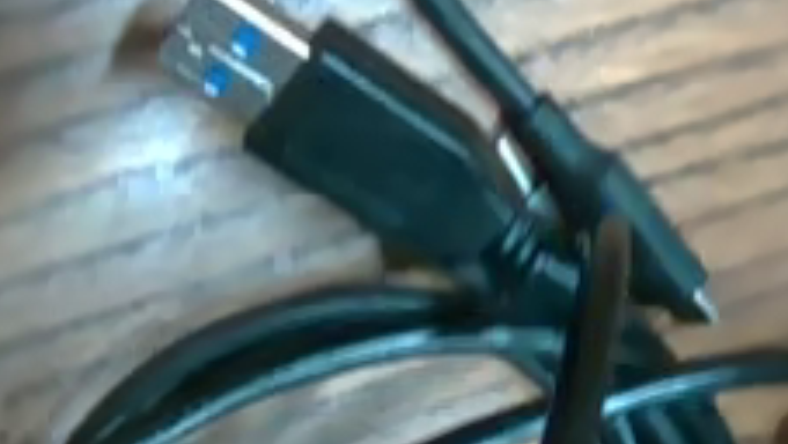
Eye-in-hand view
Operator: In the real world, how wide is the silver connector located at (237, 46) in meters?
Robot: about 0.014 m
